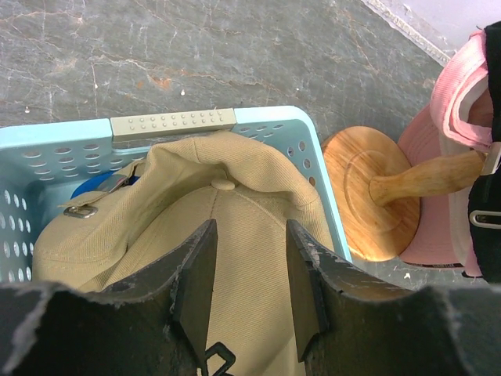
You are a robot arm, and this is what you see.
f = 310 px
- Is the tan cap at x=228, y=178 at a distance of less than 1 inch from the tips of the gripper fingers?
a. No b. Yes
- a
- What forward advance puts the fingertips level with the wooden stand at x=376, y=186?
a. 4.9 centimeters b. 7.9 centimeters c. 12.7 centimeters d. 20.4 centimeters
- c
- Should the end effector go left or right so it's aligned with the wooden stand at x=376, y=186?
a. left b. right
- b
